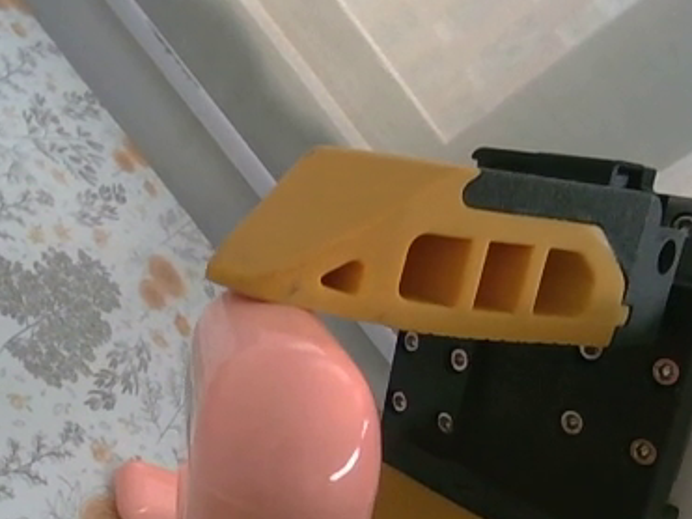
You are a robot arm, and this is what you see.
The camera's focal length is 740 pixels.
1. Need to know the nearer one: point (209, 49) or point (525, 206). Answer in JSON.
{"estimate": "point (525, 206)"}
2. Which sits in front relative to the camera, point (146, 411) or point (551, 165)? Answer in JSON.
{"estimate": "point (551, 165)"}
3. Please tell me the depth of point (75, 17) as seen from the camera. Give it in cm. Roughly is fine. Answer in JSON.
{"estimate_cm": 86}
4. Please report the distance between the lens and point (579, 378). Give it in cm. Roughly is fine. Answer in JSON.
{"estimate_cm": 15}
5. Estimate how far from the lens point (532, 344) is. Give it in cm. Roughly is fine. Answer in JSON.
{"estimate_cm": 16}
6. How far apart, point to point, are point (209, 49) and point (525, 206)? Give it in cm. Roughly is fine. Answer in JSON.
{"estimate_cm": 79}
